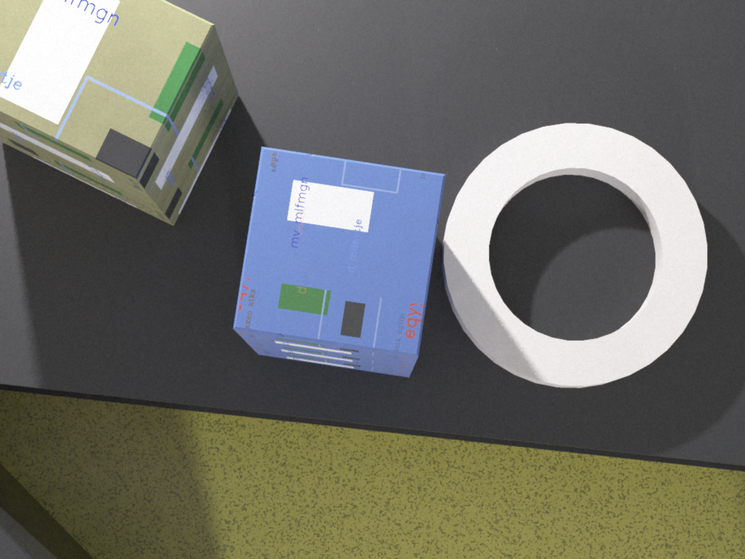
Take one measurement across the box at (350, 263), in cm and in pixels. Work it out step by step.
True span ≈ 6.8 cm
Opposite edges: (246, 248), (430, 276)
Apparent span = √((430 - 246)² + (276 - 248)²) = 186 px
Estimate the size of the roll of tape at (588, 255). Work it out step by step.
True span ≈ 11.5 cm
Opposite edges: (442, 255), (706, 255)
Apparent span = 706 - 442 = 264 px
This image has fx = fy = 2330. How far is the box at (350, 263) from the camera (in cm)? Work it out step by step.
Distance from the camera = focal length × true span / apparent span = 2330 × 6.8 / 186 = 85.2 cm
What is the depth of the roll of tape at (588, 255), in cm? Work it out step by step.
Distance from the camera = focal length × true span / apparent span = 2330 × 11.5 / 264 = 101.5 cm
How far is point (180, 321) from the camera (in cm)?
104.0
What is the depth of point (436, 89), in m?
1.048
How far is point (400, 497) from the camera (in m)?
1.210
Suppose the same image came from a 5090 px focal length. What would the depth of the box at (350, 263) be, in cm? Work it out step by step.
Distance from the camera = focal length × true span / apparent span = 5090 × 6.8 / 186 = 186.1 cm
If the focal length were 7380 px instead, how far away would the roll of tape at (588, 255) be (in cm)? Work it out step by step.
Distance from the camera = focal length × true span / apparent span = 7380 × 11.5 / 264 = 321.5 cm
